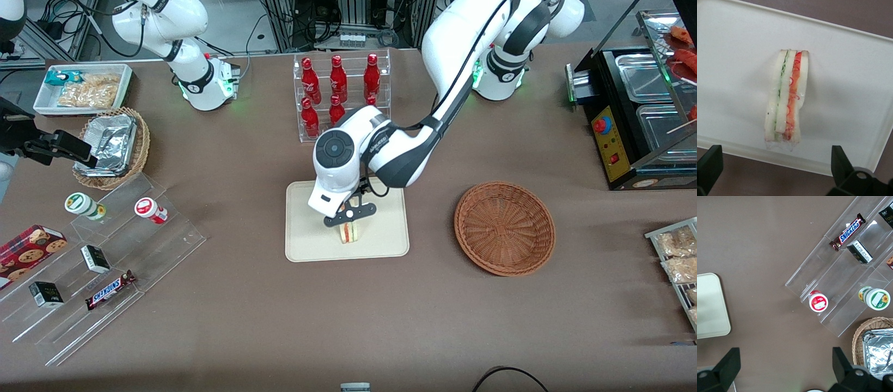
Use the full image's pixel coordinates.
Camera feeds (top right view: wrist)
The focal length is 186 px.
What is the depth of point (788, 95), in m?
0.259
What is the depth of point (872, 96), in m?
0.318
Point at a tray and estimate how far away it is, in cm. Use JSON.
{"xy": [705, 43], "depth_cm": 30.3}
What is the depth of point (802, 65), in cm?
27.4
